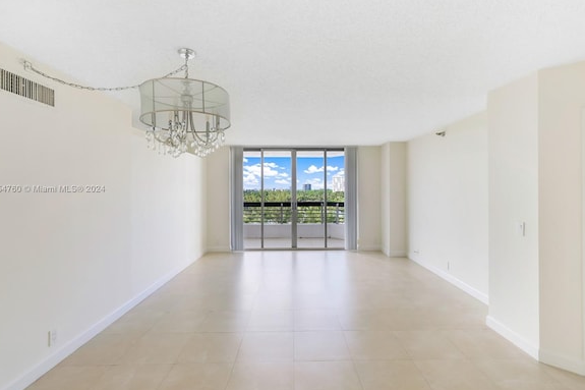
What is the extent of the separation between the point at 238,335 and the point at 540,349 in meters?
2.65

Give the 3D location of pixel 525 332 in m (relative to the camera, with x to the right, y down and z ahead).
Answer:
(2.07, 1.22, 2.55)

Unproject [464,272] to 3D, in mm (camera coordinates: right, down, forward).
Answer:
(2473, 1109, 4136)

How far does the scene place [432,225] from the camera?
16.6 feet

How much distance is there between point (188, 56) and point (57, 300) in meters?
2.23

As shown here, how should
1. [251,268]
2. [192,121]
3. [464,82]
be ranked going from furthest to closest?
1. [251,268]
2. [464,82]
3. [192,121]

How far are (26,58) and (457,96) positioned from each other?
3809mm

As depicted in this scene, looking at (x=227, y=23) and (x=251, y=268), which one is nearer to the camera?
(x=227, y=23)

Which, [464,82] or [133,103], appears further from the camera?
[133,103]

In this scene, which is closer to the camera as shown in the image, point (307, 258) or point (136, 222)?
point (136, 222)

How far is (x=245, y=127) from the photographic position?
4.60 meters

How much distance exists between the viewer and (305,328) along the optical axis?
10.00ft

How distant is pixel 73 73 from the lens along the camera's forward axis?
8.14 feet

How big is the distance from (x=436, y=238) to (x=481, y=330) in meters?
2.17

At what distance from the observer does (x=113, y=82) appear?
2670 millimetres

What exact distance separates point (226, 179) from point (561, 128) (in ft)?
18.8

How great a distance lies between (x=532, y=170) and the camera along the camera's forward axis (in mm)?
2418

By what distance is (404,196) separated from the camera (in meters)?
6.19

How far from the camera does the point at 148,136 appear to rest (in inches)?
87.8

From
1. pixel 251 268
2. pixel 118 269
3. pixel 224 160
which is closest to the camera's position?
pixel 118 269

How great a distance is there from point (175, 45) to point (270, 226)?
23.2ft

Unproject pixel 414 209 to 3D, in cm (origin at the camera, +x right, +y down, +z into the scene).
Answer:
(246, 28, 578)

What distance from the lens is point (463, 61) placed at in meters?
2.20
